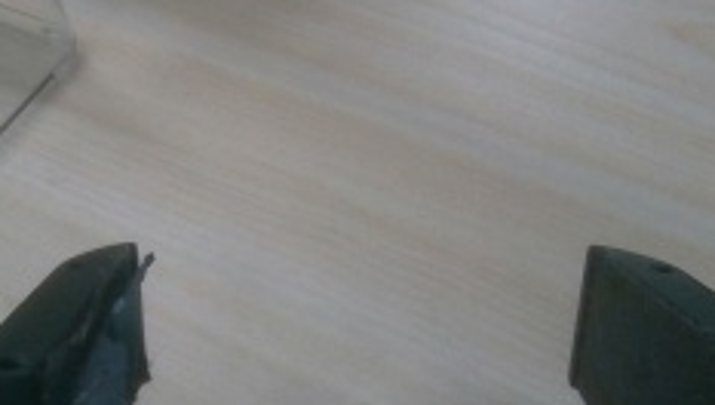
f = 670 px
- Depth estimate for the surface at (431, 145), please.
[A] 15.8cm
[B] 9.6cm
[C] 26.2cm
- [A]
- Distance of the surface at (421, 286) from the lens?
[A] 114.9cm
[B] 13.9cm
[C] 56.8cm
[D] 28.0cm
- [B]
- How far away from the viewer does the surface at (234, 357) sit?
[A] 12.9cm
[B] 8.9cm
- [A]
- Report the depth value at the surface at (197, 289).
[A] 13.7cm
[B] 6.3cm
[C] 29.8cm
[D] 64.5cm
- [A]
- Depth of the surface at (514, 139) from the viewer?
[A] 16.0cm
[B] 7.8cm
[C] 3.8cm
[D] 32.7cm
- [A]
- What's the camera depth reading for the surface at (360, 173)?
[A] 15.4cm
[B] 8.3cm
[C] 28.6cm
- [A]
